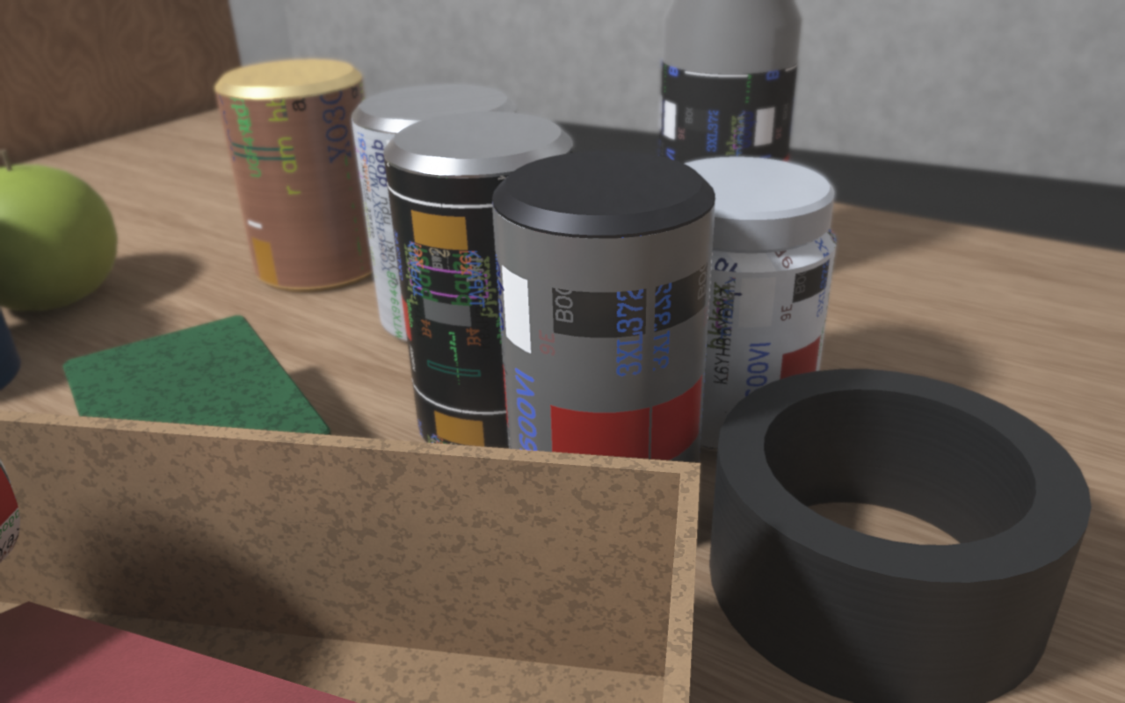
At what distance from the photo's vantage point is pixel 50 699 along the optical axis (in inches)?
7.30

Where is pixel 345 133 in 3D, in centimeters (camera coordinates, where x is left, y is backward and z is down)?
(11.0, -45.4, -11.1)

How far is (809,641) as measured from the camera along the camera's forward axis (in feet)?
0.80

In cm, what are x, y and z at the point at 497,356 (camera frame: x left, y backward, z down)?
(2.3, -31.6, 0.2)

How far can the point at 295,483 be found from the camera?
238 mm

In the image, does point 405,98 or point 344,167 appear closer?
point 405,98

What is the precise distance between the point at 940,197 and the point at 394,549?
275.7 cm

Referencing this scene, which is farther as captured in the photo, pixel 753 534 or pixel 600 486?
pixel 753 534

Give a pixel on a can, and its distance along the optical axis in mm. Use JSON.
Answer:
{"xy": [298, 170], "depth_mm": 448}

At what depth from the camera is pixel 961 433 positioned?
0.29 meters

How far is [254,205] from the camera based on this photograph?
0.46 metres

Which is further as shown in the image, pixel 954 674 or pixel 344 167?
pixel 344 167

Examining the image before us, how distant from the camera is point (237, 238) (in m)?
0.56

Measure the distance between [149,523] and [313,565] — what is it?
4.9cm

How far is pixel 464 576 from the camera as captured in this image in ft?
0.80

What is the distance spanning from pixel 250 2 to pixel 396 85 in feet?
2.25

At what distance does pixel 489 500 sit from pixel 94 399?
183mm

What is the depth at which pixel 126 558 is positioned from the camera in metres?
0.26
